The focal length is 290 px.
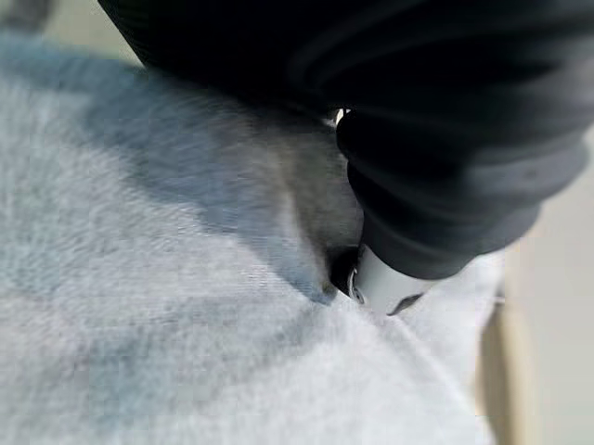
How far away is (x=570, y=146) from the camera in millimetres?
71

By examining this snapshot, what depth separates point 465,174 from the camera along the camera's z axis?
0.253 feet

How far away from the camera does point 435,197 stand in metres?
0.08

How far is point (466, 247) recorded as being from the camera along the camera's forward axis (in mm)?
97

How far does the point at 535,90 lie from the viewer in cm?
6.0

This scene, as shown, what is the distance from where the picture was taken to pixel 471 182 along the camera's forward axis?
0.254 feet

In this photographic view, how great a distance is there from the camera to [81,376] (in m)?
0.09

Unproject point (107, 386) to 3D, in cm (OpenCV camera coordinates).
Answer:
(-6.0, 4.5, 8.9)

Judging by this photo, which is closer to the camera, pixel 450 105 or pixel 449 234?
pixel 450 105

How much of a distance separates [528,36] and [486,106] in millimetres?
13

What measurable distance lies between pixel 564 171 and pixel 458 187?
27 mm

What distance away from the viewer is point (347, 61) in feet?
0.26

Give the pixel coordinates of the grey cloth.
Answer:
[187, 324]

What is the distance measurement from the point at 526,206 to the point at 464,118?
36 mm

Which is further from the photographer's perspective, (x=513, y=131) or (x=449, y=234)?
(x=449, y=234)

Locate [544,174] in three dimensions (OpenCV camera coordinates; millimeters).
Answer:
(63, -17, 77)
